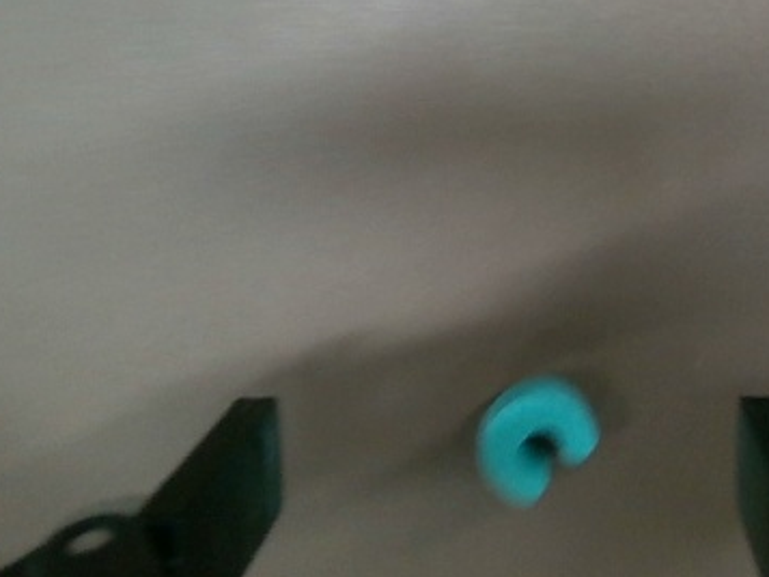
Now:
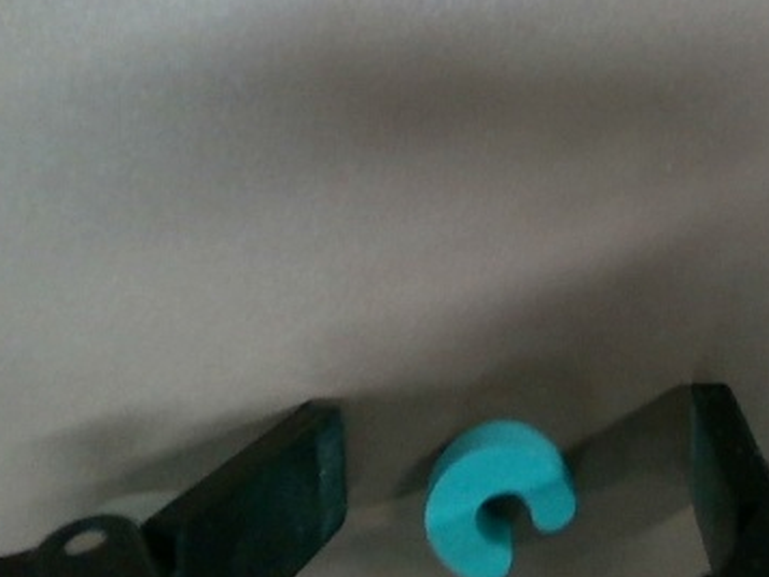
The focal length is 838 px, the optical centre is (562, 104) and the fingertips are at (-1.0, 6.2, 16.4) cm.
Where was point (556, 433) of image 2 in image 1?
[581, 387]
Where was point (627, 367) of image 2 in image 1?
[631, 335]
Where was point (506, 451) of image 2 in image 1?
[544, 400]
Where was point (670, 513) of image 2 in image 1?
[677, 444]
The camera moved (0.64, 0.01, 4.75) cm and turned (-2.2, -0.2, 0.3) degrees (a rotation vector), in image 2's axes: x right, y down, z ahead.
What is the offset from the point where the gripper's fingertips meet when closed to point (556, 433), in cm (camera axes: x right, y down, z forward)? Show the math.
Same point in image 1: (581, 387)
Lens distortion: small
With the camera's turn undone = (581, 387) rotated by (2.2, 0.2, -0.3) degrees = (585, 352)
Disparity in y = 352 - 433 = -81 px
Pixels from centre = 352 - 104 = 248 px
Depth = (focal length * move down - pixels from centre * move ahead) / disparity = (838 * 0.01 - 248 * 4.75) / (-81) = (8.38 - 1178) / (-81) = -1169.62 / (-81) = 14.4 cm
Right of the camera = (x - centre x) * depth / focal length = (556 - 562) * 14.4 / 838 = -0.1 cm
Down from the camera = (y - centre y) * depth / focal length = (433 - 104) * 14.4 / 838 = 5.7 cm
From the fingertips = (right, down, depth) - fingertips = (-0.1, 5.7, 14.4) - (-1.0, 6.2, 16.4) = (0.9, -0.5, -2.0) cm
If I closed now, would that point be between the fingertips? yes
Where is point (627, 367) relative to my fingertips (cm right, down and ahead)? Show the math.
Same point in image 1: (631, 335)
Lens distortion: small
With the camera's turn undone = (631, 335) rotated by (2.2, 0.2, -0.3) degrees = (634, 300)
Disparity in y = 300 - 367 = -67 px
Pixels from centre = 300 - 104 = 196 px
Depth = (focal length * move down - pixels from centre * move ahead) / disparity = (838 * 0.01 - 196 * 4.75) / (-67) = (8.38 - 931) / (-67) = -922.62 / (-67) = 13.8 cm
Right of the camera = (x - centre x) * depth / focal length = (627 - 562) * 13.8 / 838 = 1.1 cm
Down from the camera = (y - centre y) * depth / focal length = (367 - 104) * 13.8 / 838 = 4.3 cm
From the fingertips = (right, down, depth) - fingertips = (1.1, 4.3, 13.8) - (-1.0, 6.2, 16.4) = (2.1, -1.9, -2.6) cm
If I closed now, would that point be between the fingertips? no
